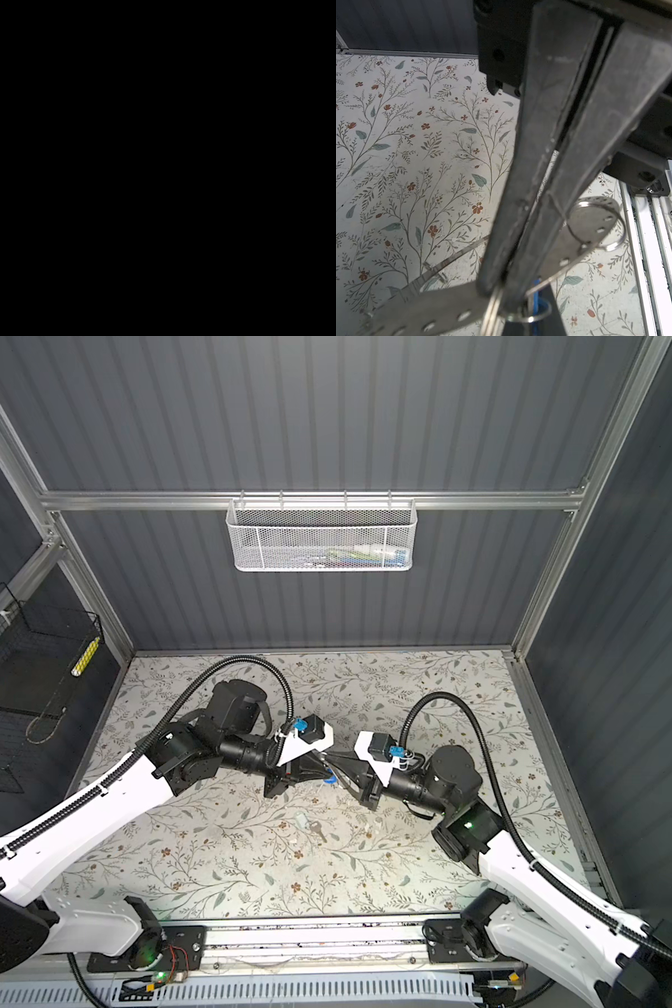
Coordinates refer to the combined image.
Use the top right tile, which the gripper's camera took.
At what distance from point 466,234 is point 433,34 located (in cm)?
51.9

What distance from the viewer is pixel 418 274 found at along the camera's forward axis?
1.202 ft

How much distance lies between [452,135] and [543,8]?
43.0 centimetres

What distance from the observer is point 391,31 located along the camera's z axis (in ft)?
2.16

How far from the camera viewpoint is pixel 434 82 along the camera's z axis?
0.57 metres

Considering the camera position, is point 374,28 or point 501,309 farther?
point 374,28

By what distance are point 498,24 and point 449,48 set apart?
652 millimetres

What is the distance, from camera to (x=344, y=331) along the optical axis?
0.34 metres

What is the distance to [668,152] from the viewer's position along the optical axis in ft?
0.32

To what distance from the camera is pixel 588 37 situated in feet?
0.23

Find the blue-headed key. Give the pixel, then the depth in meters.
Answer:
(535, 307), 0.080 meters

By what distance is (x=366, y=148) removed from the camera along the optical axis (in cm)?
48.9

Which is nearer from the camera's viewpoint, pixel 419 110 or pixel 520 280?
pixel 520 280

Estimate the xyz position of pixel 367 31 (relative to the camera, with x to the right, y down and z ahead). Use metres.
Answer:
(-0.362, -0.345, 0.671)

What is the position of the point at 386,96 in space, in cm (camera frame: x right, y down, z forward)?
(-25.6, -14.9, 55.4)

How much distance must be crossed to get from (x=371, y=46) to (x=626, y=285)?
2.697 ft

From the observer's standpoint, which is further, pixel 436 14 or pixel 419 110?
pixel 436 14

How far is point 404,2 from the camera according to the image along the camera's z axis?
586 mm
